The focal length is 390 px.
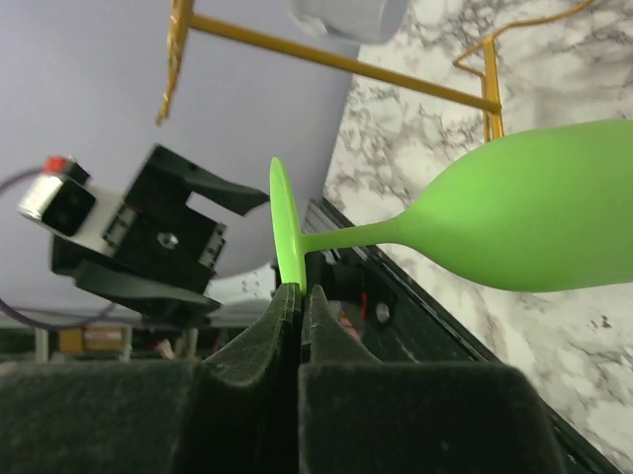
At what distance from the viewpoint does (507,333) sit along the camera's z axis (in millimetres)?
388

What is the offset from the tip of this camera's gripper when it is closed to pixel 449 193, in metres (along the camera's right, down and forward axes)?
(0.062, -0.040, 0.018)

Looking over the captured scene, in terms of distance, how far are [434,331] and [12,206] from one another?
29.36 inches

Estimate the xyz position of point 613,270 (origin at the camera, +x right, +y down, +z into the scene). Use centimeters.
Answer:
(12.3, 1.3, 16.0)

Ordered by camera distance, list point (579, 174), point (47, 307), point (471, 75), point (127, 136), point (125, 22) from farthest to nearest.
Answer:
1. point (47, 307)
2. point (127, 136)
3. point (125, 22)
4. point (471, 75)
5. point (579, 174)

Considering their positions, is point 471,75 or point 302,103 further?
point 302,103

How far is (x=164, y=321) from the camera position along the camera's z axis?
12.91 inches

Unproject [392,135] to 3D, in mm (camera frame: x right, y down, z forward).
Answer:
(114, -164, 609)

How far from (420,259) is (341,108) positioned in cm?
42.9

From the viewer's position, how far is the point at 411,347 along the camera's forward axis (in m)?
0.520

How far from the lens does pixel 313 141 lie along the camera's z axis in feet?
2.695

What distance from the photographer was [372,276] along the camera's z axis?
61.5 centimetres

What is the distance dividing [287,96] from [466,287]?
0.521 meters

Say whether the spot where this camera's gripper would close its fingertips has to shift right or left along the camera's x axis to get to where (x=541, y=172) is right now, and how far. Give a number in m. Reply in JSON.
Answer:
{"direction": "right", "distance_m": 0.094}

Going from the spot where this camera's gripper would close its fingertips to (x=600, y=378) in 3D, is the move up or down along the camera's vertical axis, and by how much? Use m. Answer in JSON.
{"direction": "down", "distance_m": 0.092}

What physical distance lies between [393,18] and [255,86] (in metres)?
0.481

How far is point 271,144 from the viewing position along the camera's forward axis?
794 millimetres

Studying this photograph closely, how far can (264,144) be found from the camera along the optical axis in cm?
78.9

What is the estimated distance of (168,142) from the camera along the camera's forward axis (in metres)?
0.727

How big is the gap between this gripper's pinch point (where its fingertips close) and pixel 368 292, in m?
0.484

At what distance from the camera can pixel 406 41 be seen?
0.590 m

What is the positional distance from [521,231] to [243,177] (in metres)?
0.702

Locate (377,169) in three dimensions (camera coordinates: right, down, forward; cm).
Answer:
(9.6, -11.7, 64.1)

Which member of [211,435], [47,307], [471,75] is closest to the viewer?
[211,435]

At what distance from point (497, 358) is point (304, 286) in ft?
1.094

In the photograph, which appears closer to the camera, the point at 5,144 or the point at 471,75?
the point at 471,75

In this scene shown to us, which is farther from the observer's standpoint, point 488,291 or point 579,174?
point 488,291
